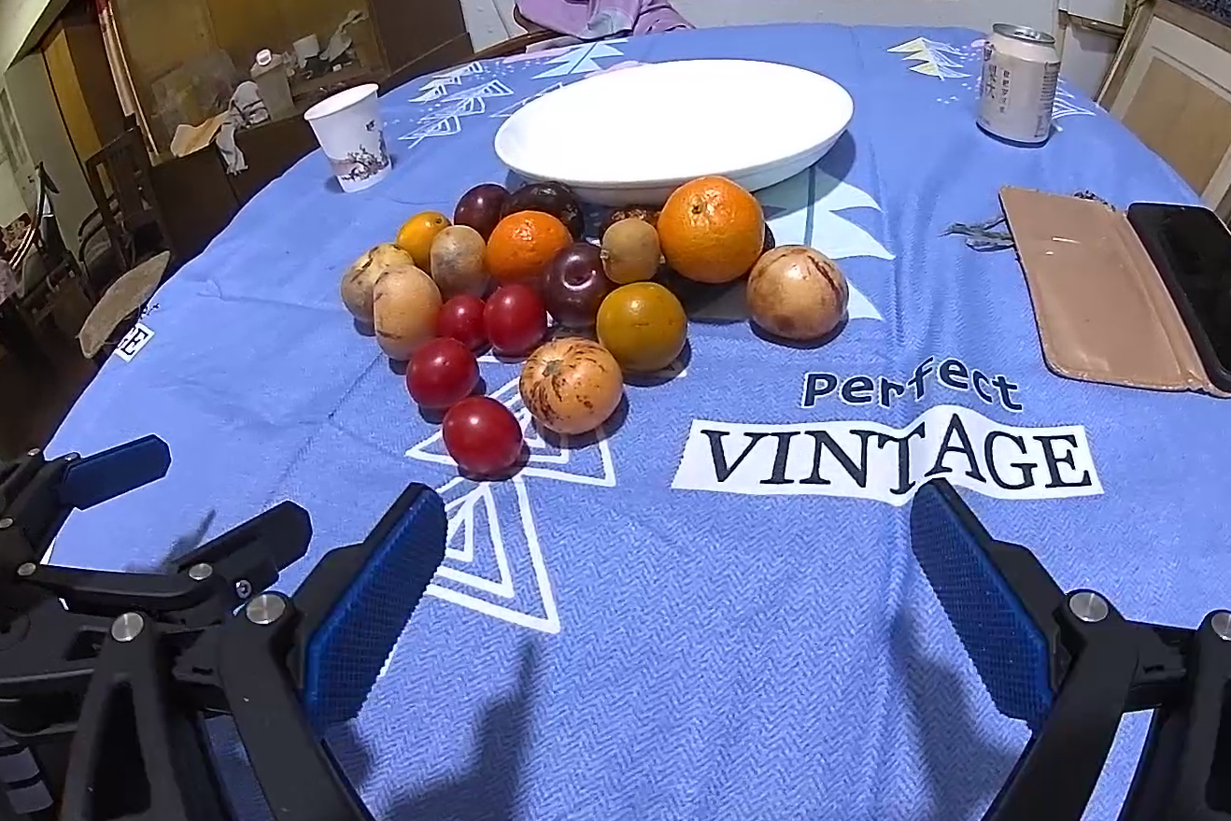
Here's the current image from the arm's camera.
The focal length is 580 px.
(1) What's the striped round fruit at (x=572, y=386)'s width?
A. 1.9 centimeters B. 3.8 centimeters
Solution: B. 3.8 centimeters
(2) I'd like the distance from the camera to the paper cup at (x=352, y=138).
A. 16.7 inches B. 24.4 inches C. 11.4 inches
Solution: A. 16.7 inches
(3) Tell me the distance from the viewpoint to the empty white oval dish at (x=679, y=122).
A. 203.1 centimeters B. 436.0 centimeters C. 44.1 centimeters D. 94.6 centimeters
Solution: C. 44.1 centimeters
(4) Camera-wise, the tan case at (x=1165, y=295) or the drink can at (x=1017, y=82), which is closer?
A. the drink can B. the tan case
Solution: B. the tan case
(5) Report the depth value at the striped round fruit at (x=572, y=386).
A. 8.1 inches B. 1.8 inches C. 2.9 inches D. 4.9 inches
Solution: A. 8.1 inches
